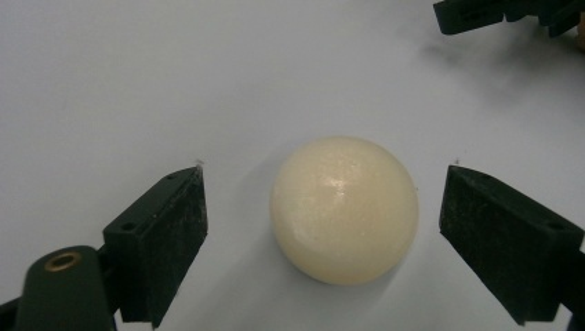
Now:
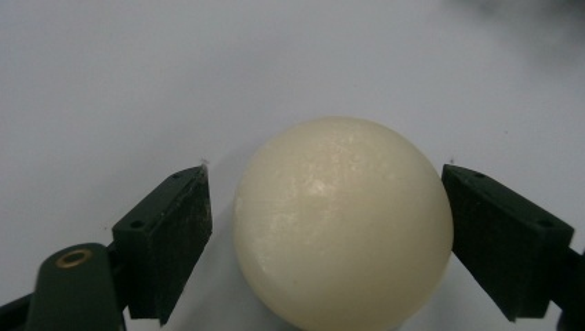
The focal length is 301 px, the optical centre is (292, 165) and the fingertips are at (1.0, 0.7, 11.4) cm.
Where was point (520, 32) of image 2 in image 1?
[478, 77]
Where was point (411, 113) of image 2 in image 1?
[393, 135]
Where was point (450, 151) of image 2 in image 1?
[423, 163]
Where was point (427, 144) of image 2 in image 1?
[405, 157]
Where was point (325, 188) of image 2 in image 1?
[335, 181]
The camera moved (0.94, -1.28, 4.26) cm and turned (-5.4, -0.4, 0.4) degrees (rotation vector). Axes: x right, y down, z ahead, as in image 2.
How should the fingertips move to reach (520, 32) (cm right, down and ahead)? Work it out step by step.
Same point in image 1: (478, 77)
Lens distortion: small
Corrected for the turn = (478, 77) rotated by (5.4, 0.4, -0.4) degrees = (486, 43)
Shift in x = 486 − 520 = -34 px
Pixels from centre = 486 − 292 = 194 px
Depth = (focal length × move right − pixels from centre × move ahead) ÷ shift = (301 × 0.94 − 194 × 4.26) ÷ (-34) = (282.94 − 826.44) ÷ (-34) = -543.5 ÷ (-34) = 16.0 cm
Right of the camera ≈ 12.3 cm
Down from the camera ≈ -7.2 cm
From the fingertips = (right, down, depth) − fingertips = (12.3, -7.2, 16.0) − (1.0, 0.7, 11.4) = (11.3, -7.9, 4.6) cm
Between the fingers? no
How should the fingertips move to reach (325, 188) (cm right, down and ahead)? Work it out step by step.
Same point in image 1: (335, 181)
Lens distortion: small
Corrected for the turn = (335, 181) rotated by (5.4, 0.4, -0.4) degrees = (337, 152)
Shift in y = 152 − 188 = -36 px
Pixels from centre = 152 − 165 = -13 px
Depth = (focal length × move down − pixels from centre × move ahead) ÷ shift = (301 × (-1.28) − (-13) × 4.26) ÷ (-36) = (-385.28 − (-55.38)) ÷ (-36) = -329.9 ÷ (-36) = 9.2 cm
Right of the camera = (x − centre x) × depth ÷ focal length = (325 − 292) × 9.2 ÷ 301 = 1.0 cm
Down from the camera = (y − centre y) × depth ÷ focal length = (188 − 165) × 9.2 ÷ 301 = 0.7 cm
From the fingertips = (right, down, depth) − fingertips = (1.0, 0.7, 9.2) − (1.0, 0.7, 11.4) = (0.0, 0.0, -2.2) cm
Between the fingers? yes
